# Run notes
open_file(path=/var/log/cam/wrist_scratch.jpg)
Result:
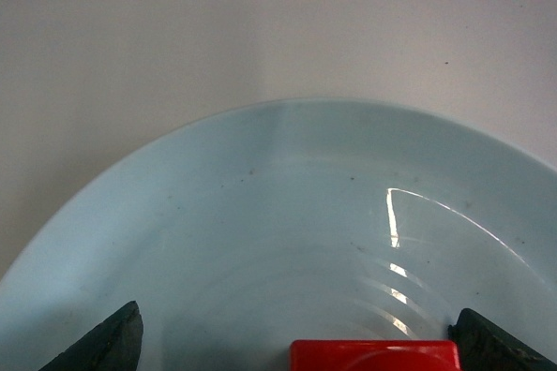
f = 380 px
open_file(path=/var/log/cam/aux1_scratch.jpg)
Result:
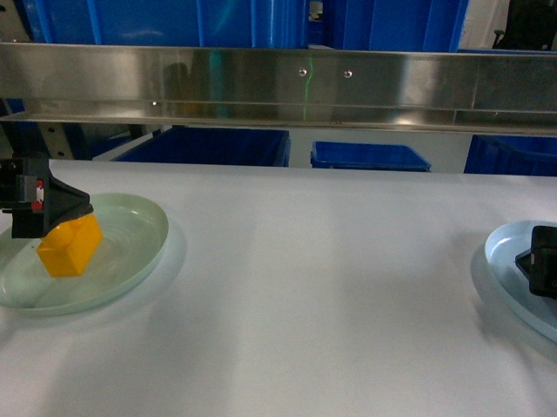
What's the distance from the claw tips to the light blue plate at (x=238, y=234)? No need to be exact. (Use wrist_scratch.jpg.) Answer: The straight-line distance between the gripper tips and the light blue plate at (x=238, y=234) is 3 centimetres.
